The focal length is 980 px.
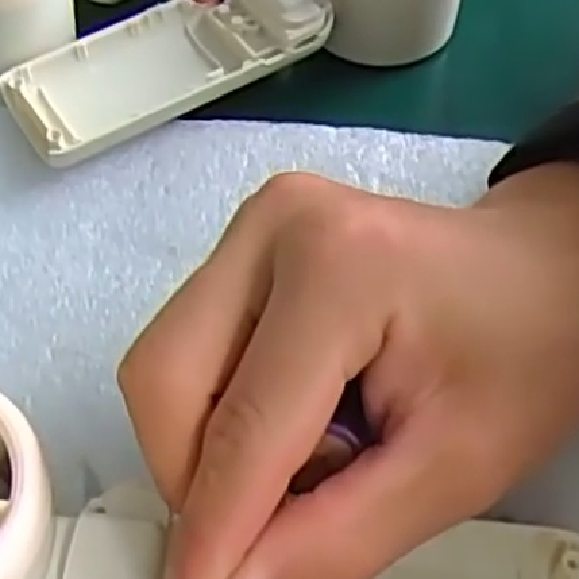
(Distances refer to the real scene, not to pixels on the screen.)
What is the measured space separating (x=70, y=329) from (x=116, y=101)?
0.306ft

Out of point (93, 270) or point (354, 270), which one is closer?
point (354, 270)

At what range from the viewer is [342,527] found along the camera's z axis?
18.1cm

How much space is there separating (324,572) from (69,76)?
0.646 ft

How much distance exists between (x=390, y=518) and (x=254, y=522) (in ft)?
0.082

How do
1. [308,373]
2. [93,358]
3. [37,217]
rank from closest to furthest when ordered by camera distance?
[308,373] → [93,358] → [37,217]

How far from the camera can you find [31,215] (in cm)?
29.0

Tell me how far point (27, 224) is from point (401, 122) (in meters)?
0.123

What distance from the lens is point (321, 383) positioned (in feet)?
0.579

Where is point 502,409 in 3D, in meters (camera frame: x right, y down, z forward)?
(0.040, 0.022, 0.187)

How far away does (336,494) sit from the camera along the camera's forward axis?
0.183 metres

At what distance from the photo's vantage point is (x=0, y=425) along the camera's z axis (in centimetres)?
19.4

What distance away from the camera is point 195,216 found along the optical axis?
29.1cm

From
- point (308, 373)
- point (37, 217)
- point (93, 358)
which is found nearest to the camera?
point (308, 373)

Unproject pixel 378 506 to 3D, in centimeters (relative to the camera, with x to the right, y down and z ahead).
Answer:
(1.6, 3.9, 18.2)

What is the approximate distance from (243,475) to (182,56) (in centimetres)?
19.5

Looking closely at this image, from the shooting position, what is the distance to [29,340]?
0.265 meters

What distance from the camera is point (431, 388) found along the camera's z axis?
186 millimetres

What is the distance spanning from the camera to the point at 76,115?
319 millimetres

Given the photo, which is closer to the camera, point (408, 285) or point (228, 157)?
point (408, 285)

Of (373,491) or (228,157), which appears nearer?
(373,491)

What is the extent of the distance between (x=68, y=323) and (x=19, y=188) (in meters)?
0.053

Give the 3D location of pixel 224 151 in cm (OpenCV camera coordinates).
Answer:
(-2.0, -4.3, 30.6)
